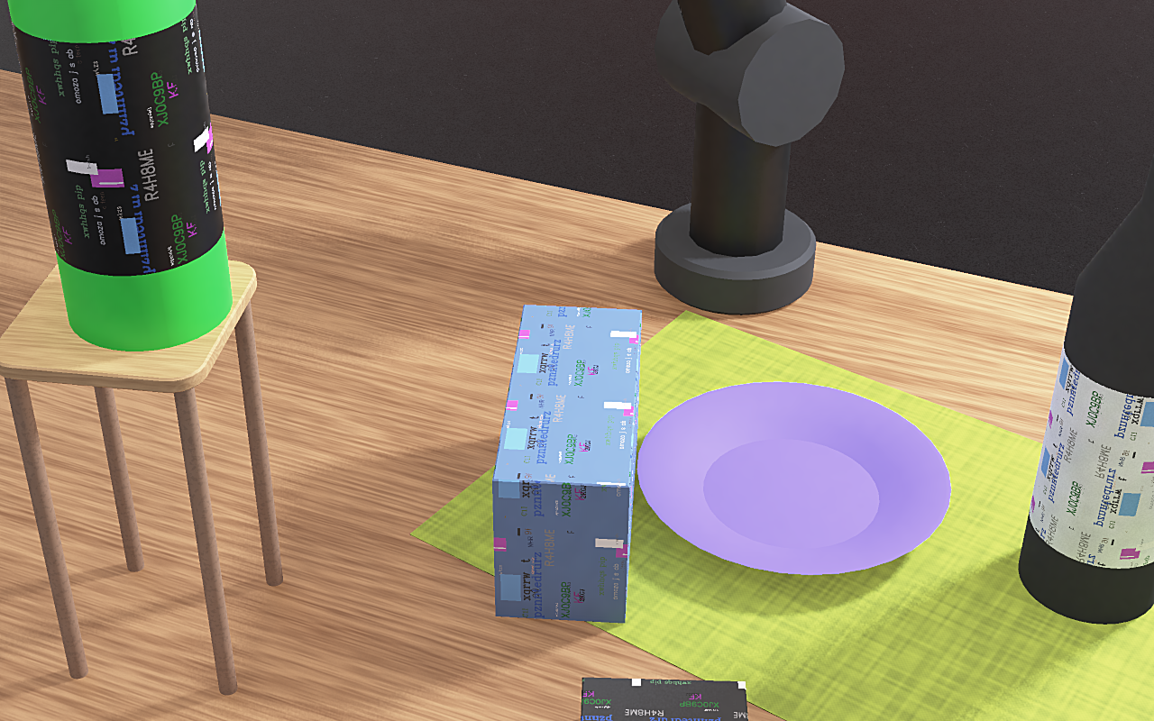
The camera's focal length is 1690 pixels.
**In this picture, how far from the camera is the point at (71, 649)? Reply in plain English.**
Relative to the camera, the point at (71, 649) sits at a depth of 86.1 centimetres.

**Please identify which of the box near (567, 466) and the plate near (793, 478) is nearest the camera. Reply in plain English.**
Comparing how far the box near (567, 466) and the plate near (793, 478) are from the camera, the nearer is the box.

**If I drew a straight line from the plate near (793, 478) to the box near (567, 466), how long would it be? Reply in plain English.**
A straight line from the plate near (793, 478) to the box near (567, 466) would be 19.5 centimetres long.

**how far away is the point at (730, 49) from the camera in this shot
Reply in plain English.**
The point at (730, 49) appears at a camera distance of 107.0 centimetres.

